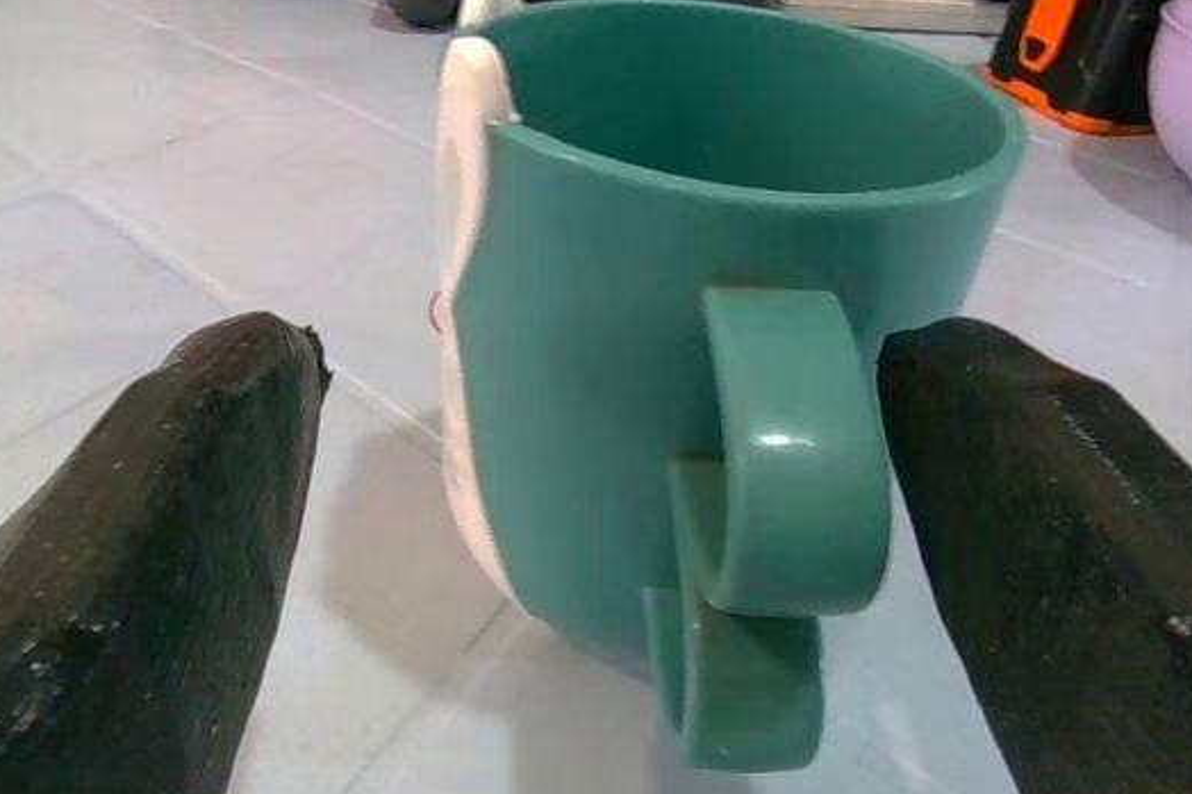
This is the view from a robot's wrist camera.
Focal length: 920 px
Longest side of the mug @ <706, 196> — how long? Answer in inches. A rough figure will do. 4 inches
